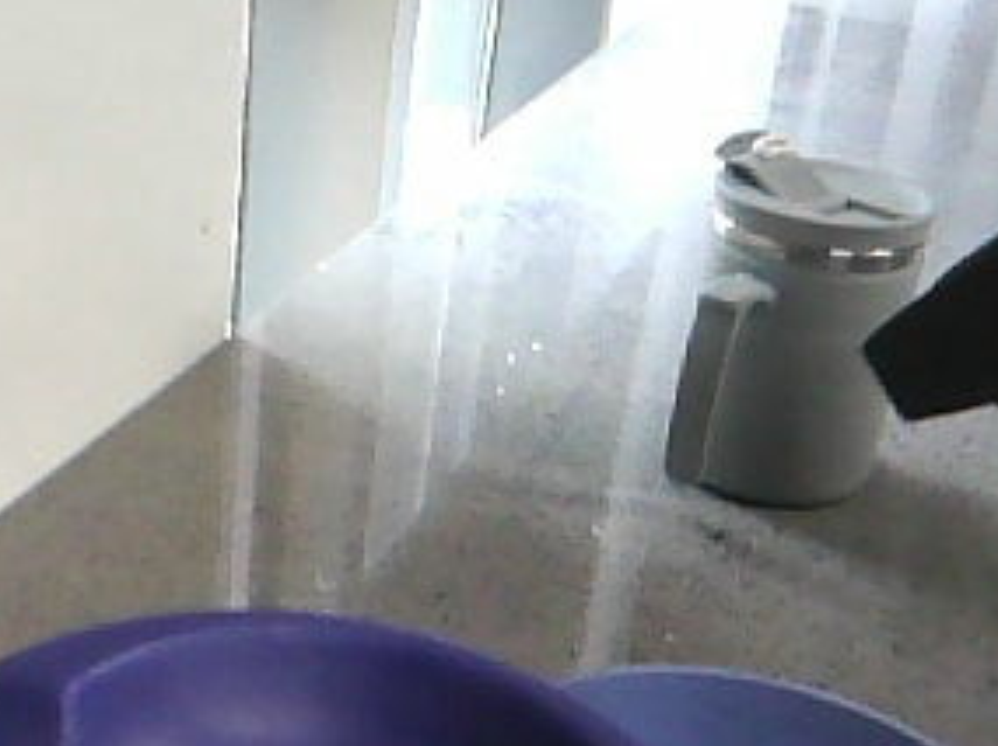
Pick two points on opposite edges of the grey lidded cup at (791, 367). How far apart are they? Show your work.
True size ≈ 14.7 cm
Endpoints: (768, 506), (828, 154)
Size in pixels = √((828 - 768)² + (506 - 154)²) = 357 px
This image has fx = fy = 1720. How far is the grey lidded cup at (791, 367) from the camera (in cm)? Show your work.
Depth = focal length × true size / size in pixels = 1720 × 14.7 / 357 = 70.8 cm
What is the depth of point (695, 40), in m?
1.395
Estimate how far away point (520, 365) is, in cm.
80.8
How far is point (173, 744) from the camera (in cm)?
12.2
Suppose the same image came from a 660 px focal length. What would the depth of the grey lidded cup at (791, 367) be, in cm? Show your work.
Depth = focal length × true size / size in pixels = 660 × 14.7 / 357 = 27.2 cm
